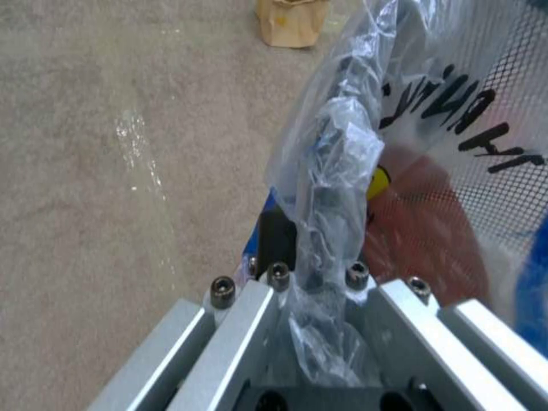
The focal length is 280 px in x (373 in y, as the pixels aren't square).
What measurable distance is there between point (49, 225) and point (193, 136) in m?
0.223

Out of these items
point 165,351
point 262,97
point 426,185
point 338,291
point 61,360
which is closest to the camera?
point 165,351

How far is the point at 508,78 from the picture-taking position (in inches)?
5.85

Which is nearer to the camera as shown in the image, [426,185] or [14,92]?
[426,185]

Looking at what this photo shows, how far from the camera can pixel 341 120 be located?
101 mm

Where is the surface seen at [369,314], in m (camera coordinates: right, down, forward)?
(0.031, 0.027, 0.091)

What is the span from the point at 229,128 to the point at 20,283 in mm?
336

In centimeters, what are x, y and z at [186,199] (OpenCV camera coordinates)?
(-13.9, -0.7, 44.1)

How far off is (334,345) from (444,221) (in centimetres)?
16.1

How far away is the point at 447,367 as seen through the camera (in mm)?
63

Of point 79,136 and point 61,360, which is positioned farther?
point 79,136

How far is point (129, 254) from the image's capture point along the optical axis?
1.264ft

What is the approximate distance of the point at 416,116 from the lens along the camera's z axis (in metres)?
0.166

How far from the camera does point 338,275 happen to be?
9.6 cm

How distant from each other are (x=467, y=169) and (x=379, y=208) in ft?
0.207

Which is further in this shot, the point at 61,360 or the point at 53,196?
the point at 53,196

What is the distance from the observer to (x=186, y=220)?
1.412ft

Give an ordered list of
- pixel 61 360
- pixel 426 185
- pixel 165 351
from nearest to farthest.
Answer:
pixel 165 351 < pixel 426 185 < pixel 61 360

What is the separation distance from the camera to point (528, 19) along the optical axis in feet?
0.444

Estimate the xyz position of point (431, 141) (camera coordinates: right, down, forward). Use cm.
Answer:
(10.2, -3.1, 18.2)

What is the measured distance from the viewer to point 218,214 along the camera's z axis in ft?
1.483
